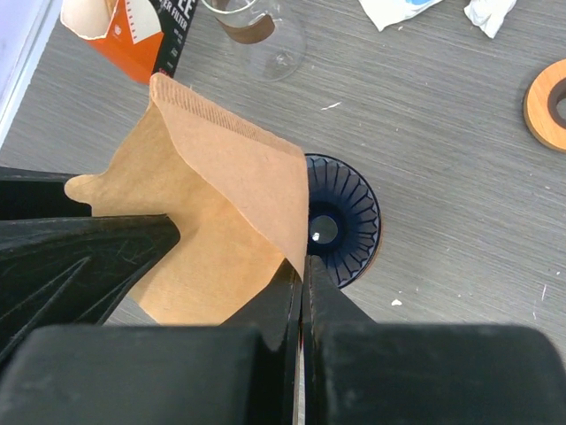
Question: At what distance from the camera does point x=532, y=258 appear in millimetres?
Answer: That's 387 mm.

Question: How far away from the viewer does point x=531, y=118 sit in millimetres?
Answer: Roughly 380 mm from the viewpoint.

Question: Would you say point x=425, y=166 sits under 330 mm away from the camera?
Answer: No.

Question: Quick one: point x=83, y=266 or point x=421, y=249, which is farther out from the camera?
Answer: Point x=421, y=249 is farther.

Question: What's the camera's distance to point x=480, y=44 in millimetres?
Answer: 421 mm, roughly.

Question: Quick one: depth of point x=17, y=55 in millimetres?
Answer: Roughly 642 mm from the viewpoint.

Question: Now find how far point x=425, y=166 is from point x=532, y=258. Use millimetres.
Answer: About 150 mm apart.

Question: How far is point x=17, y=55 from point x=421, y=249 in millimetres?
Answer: Just about 687 mm.

